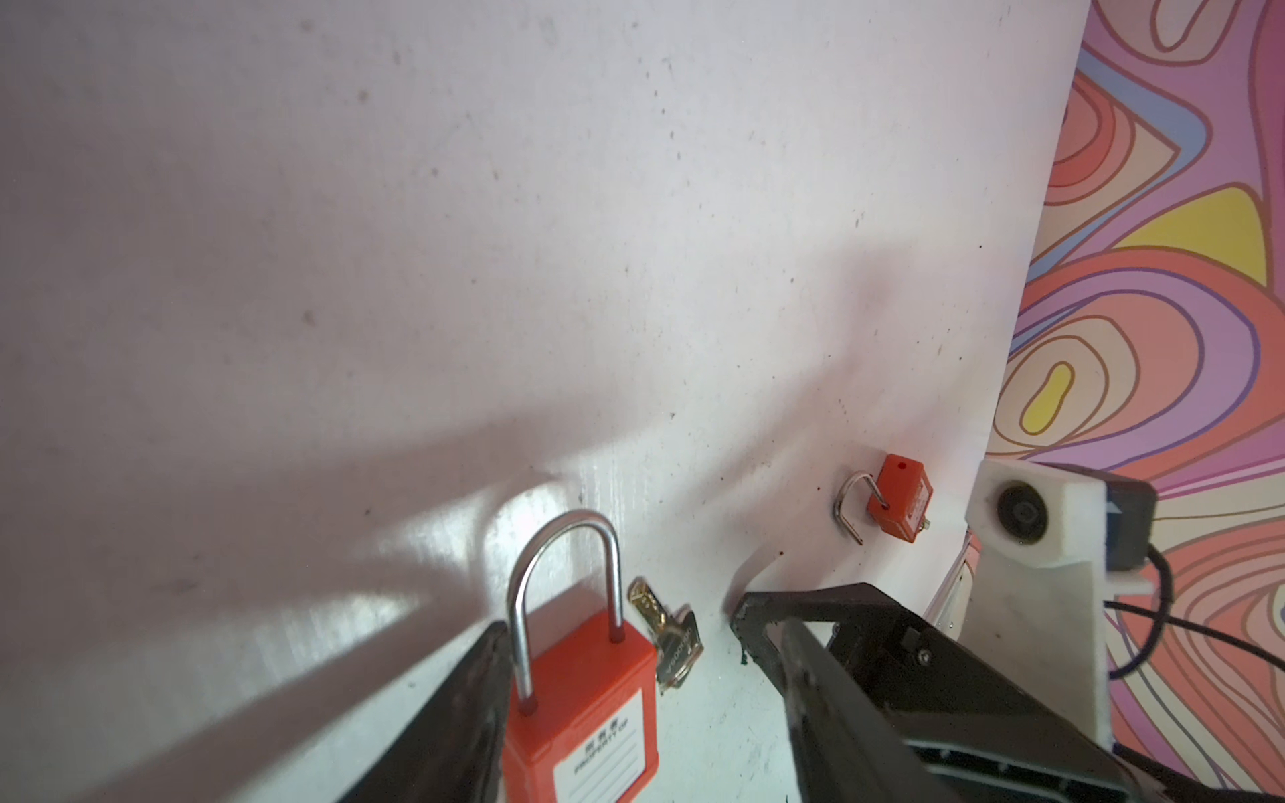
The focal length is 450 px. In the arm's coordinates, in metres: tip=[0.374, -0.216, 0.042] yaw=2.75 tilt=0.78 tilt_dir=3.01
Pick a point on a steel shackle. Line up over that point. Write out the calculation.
Steel shackle: at (573, 520)
Spot straight below the gripper: (558, 578)
Error right in the image ~ 0.002 m
Error up in the image ~ 0.018 m
Image right, in the arm's axes = (cos(yaw), sin(yaw)) = (cos(2.75), sin(2.75)) = (-0.924, 0.382)
Image up, in the arm's axes = (-sin(yaw), cos(yaw)) = (-0.382, -0.924)
Move = error right * image right + error up * image up = 0.002 * (-0.924, 0.382) + 0.018 * (-0.382, -0.924) = (-0.009, -0.016) m
Goal = tip + move = (0.374, -0.216) + (-0.009, -0.016) = (0.365, -0.232) m
Distance to move = sqrt((-0.009)**2 + (-0.016)**2) = 0.018 m
Lined up already (within 0.02 m)? 0.018 < 0.02, so yes
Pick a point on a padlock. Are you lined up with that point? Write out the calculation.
Padlock: at (582, 731)
Spot straight below the gripper: (558, 578)
Error right in the image ~ -0.008 m (as if seen from straight overhead; perspective puts the point's pixel right of the landing spot)
Error up in the image ~ -0.024 m
Image right, in the arm's axes = (cos(yaw), sin(yaw)) = (cos(2.75), sin(2.75)) = (-0.924, 0.382)
Image up, in the arm's axes = (-sin(yaw), cos(yaw)) = (-0.382, -0.924)
Move = error right * image right + error up * image up = -0.008 * (-0.924, 0.382) + (-0.024) * (-0.382, -0.924) = (0.017, 0.019) m
Goal = tip + move = (0.374, -0.216) + (0.017, 0.019) = (0.391, -0.197) m
Distance to move = sqrt(0.017**2 + 0.019**2) = 0.025 m
Lined up (within 0.02 m)? 0.025 >= 0.02, so no
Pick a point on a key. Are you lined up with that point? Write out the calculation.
Key: at (675, 634)
Spot straight below the gripper: (558, 578)
Error right in the image ~ 0.044 m
Error up in the image ~ -0.043 m
Image right, in the arm's axes = (cos(yaw), sin(yaw)) = (cos(2.75), sin(2.75)) = (-0.924, 0.382)
Image up, in the arm's axes = (-sin(yaw), cos(yaw)) = (-0.382, -0.924)
Move = error right * image right + error up * image up = 0.044 * (-0.924, 0.382) + (-0.043) * (-0.382, -0.924) = (-0.024, 0.057) m
Goal = tip + move = (0.374, -0.216) + (-0.024, 0.057) = (0.350, -0.159) m
Distance to move = sqrt((-0.024)**2 + 0.057**2) = 0.062 m
Lined up (within 0.02 m)? 0.062 >= 0.02, so no
